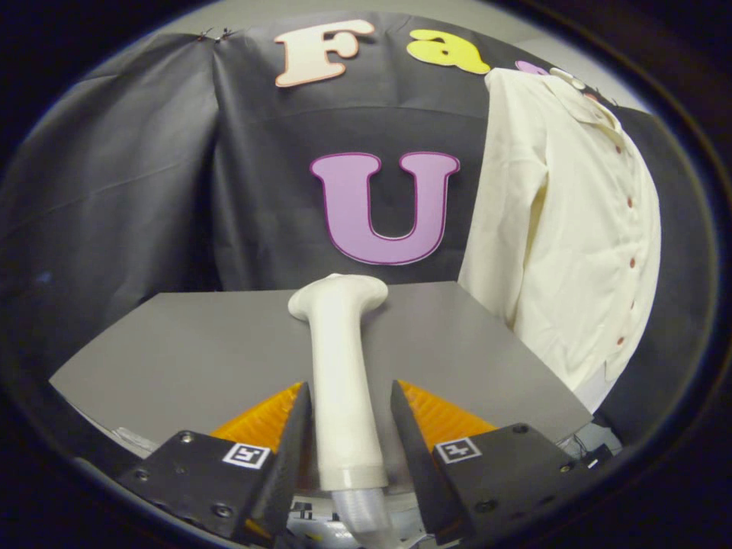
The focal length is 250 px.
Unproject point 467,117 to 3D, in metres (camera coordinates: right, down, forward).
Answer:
(0.246, -0.433, 0.445)

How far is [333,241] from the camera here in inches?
23.76

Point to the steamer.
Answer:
(342, 374)

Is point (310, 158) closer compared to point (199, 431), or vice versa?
point (199, 431)

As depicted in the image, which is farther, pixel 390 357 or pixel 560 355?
pixel 560 355

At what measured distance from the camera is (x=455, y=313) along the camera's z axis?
271 millimetres

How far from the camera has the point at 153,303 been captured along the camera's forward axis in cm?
30.3

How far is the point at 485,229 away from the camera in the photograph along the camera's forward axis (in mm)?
273

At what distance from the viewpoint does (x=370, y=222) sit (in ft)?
1.879

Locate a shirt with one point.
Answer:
(569,229)

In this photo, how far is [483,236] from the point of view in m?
0.280

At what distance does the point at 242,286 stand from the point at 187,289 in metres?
0.141

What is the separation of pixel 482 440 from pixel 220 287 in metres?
0.609

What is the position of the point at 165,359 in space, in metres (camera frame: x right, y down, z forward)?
(-0.197, 0.095, 0.174)

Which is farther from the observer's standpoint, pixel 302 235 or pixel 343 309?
pixel 302 235

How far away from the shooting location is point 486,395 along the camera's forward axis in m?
0.143

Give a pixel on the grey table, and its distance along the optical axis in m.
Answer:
(197, 358), 0.184 m

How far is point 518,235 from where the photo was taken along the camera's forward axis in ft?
0.719

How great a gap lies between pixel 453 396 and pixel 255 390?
145 millimetres
